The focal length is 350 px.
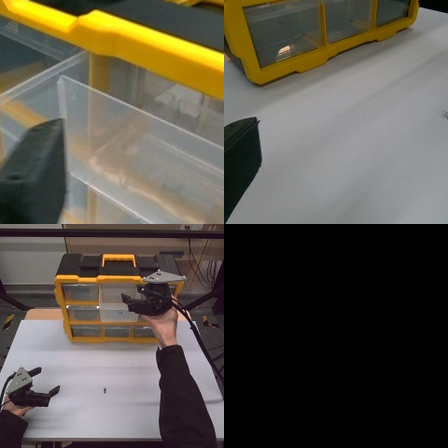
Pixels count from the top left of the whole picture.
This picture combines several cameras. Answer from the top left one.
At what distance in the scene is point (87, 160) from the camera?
0.201 meters

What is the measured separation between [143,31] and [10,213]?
12.8 centimetres

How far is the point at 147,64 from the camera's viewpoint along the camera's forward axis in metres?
0.176

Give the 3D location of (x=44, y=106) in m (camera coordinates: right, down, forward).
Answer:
(-0.036, -0.003, 0.185)

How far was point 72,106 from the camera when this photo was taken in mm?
189

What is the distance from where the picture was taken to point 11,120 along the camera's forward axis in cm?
17.1

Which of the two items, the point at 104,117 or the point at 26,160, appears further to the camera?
the point at 104,117

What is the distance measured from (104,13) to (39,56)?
7.1 centimetres

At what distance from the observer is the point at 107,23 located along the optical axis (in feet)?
0.607

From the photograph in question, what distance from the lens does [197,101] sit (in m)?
0.184

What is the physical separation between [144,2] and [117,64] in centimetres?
4.6

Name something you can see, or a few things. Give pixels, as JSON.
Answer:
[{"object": "pulled-out clear drawer", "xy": [106, 163]}]

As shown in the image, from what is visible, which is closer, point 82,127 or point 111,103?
point 111,103

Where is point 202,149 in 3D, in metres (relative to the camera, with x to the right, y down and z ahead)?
(0.039, 0.016, 0.147)

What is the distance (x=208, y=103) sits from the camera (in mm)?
179

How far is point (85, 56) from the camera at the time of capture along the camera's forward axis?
0.646 feet
